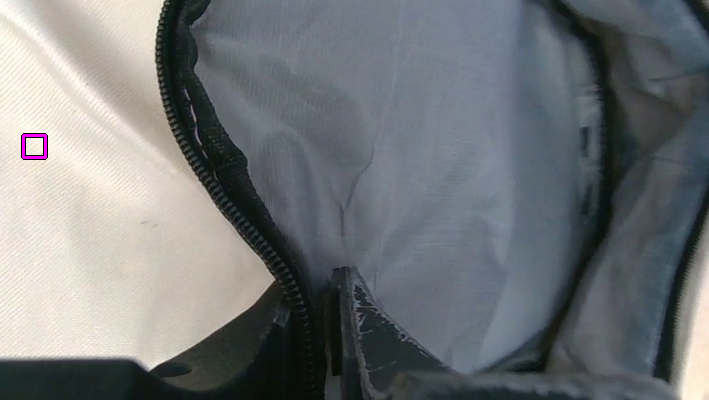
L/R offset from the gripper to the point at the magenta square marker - Left: 5 inches
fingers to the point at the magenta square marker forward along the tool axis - 3 inches
